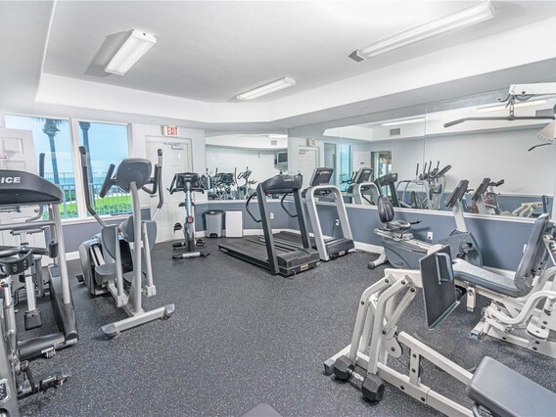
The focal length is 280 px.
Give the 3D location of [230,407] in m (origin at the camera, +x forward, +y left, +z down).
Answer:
(1.74, 0.29, 1.23)

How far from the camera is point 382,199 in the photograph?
4136mm

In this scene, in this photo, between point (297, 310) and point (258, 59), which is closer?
point (297, 310)

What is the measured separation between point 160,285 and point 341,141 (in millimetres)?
4332

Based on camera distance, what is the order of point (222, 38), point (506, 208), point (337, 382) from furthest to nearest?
1. point (506, 208)
2. point (222, 38)
3. point (337, 382)

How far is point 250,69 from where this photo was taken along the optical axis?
3.80m

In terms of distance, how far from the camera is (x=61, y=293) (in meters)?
2.97

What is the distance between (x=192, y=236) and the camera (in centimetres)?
498

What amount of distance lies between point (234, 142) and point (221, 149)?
0.47 metres

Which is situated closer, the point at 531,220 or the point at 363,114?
the point at 531,220

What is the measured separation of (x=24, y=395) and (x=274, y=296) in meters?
2.18

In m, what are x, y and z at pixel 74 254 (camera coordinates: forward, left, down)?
(4.92, 3.53, 0.81)

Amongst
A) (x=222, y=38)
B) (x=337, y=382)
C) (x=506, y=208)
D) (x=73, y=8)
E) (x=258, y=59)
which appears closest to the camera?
(x=337, y=382)

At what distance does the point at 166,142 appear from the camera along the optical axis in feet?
19.4

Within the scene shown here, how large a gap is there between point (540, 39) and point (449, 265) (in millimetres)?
2686

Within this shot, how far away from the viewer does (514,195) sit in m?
4.14

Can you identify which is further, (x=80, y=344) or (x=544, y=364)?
(x=80, y=344)

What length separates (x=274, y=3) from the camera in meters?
2.33

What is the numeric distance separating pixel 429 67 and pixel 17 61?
4.28 meters

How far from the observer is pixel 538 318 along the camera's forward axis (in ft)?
7.00

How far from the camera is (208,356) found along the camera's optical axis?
2.23 meters

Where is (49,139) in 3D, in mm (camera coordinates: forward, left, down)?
(4769, 3845, -1161)

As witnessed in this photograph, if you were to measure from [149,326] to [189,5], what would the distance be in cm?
290
